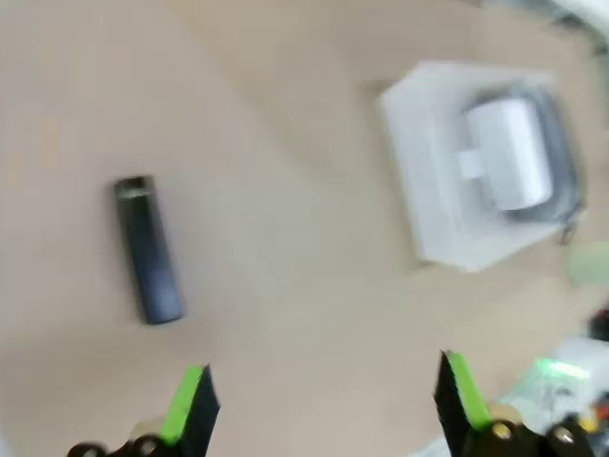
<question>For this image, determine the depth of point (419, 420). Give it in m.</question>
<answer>0.449 meters</answer>
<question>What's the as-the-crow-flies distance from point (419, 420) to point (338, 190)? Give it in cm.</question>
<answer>29.5 centimeters</answer>
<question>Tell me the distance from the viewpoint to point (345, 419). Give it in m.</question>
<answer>0.404 meters</answer>
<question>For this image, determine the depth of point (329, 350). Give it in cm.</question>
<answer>39.8 centimeters</answer>
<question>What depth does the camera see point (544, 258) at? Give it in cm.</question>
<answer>57.6 centimeters</answer>
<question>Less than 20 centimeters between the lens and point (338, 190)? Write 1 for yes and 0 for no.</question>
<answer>0</answer>
